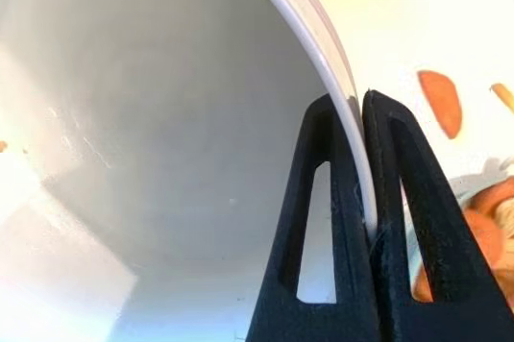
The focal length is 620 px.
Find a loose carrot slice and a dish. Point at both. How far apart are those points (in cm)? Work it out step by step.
Loose carrot slice: at (442, 104), depth ≈ 37.4 cm
Dish: at (28, 120), depth ≈ 17.6 cm
Offset in the image plane ≈ 16.2 cm
Depth offset = 37.4 − 17.6 = 19.8 cm
Straight-line distance = √(offset in the image plane² + depth offset²) = √(16.2² + 19.8²) = 25.6 cm
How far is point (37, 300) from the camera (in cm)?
17.1
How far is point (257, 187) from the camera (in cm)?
17.2
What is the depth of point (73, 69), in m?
0.17
